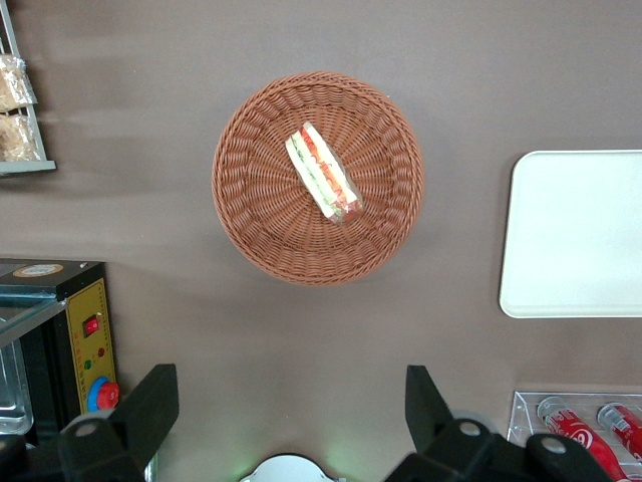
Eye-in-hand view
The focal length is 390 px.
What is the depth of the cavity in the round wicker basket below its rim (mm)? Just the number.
46
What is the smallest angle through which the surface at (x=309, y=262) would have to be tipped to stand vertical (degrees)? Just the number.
39
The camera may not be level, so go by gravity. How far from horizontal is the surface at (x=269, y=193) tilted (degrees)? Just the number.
1
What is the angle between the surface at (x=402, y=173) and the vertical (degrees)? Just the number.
28
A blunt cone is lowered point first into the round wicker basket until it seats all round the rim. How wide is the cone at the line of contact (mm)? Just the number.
273
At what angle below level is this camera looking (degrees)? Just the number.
76
